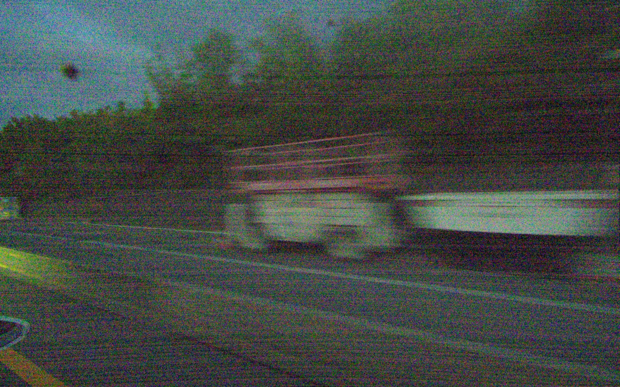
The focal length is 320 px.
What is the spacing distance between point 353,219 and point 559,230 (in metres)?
4.18

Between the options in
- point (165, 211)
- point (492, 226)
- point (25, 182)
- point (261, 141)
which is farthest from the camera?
point (25, 182)

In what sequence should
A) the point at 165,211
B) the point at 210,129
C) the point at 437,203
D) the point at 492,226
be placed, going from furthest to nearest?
1. the point at 210,129
2. the point at 165,211
3. the point at 437,203
4. the point at 492,226

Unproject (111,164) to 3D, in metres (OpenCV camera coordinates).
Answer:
(-14.34, -2.42, 22.86)

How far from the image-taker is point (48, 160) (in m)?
31.6

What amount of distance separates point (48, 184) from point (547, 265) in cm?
3474

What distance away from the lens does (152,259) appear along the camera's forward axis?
27.0 feet

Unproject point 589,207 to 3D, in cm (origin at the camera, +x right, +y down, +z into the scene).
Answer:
(479, 14, 544)

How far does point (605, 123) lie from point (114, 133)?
33.1 m

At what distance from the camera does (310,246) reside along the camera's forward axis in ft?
32.5

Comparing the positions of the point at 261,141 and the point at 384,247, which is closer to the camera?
the point at 384,247

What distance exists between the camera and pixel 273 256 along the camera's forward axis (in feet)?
28.0

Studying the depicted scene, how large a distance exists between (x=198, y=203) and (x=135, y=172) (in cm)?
844

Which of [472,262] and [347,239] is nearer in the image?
[472,262]

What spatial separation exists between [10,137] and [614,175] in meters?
57.5

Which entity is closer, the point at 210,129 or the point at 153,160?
the point at 210,129

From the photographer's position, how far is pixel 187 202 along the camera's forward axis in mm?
15138

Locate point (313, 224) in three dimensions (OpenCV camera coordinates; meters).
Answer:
(0.09, 0.62, 8.20)

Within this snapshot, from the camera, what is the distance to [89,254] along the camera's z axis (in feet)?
29.3

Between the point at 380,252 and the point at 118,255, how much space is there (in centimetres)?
725

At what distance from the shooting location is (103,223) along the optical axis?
18.7 meters

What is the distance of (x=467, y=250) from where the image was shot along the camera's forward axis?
6699 mm

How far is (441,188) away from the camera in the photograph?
9099 millimetres
